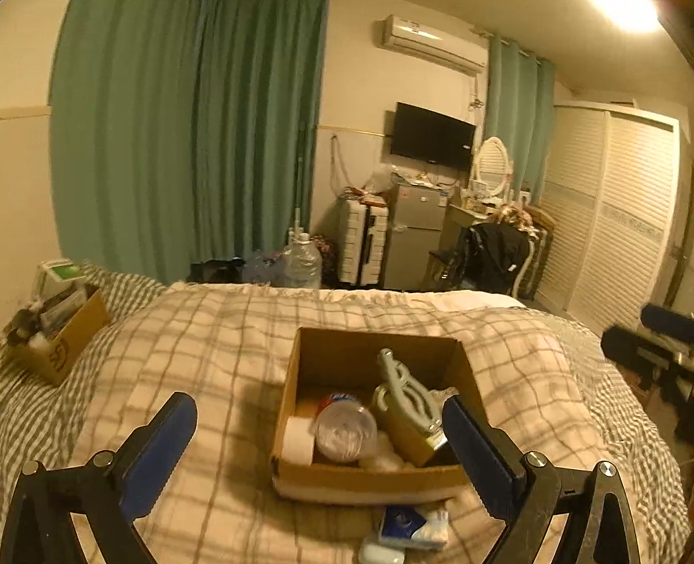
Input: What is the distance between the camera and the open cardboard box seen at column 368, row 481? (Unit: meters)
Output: Estimated at 0.219 m.
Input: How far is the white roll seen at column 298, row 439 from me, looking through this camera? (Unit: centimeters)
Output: Estimated at 26.0 cm.
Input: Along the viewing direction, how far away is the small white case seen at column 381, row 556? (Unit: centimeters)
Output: Around 19.9 cm.
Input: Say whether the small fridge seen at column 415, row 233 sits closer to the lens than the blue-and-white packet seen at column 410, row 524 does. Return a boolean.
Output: False
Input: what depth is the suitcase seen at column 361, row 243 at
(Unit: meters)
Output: Approximately 2.039 m.
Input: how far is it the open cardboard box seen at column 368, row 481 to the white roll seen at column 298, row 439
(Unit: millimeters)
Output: Straight line: 82 mm.
